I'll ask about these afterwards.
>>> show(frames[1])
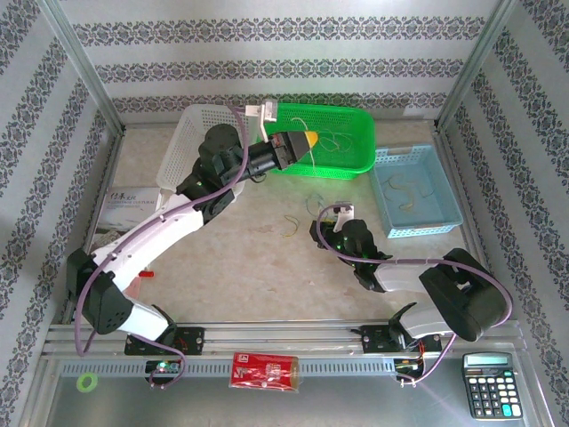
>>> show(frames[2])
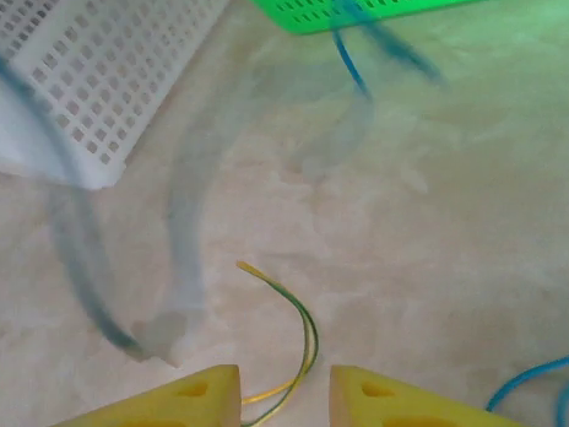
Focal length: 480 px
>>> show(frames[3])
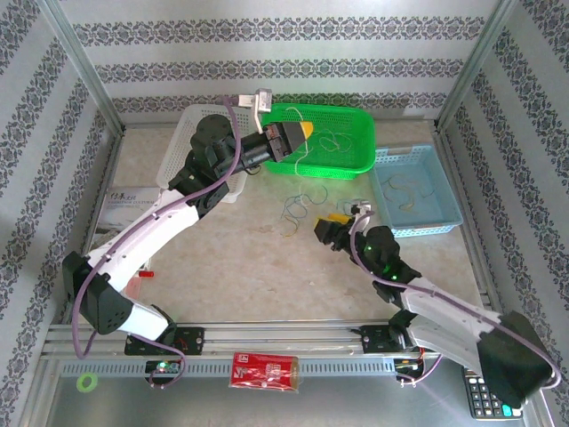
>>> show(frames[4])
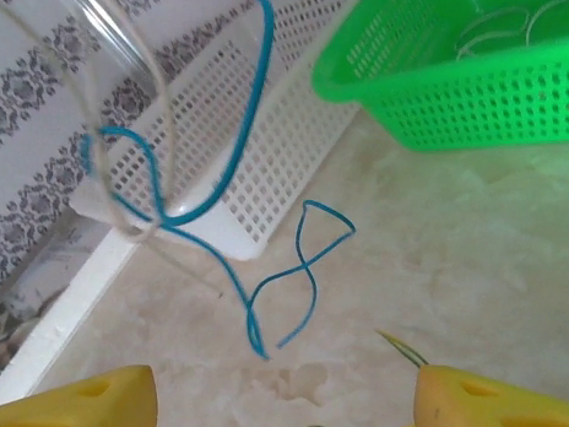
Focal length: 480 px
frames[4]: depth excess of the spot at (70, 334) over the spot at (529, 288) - 27.1 cm
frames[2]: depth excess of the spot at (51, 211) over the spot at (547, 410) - 23.6 cm
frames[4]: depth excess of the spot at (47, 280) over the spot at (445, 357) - 31.9 cm
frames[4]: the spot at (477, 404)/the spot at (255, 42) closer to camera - the spot at (477, 404)
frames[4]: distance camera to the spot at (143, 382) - 8.6 cm
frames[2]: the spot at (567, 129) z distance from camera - 18.2 cm
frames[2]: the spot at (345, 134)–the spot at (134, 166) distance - 16.8 cm
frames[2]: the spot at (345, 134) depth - 24.4 cm
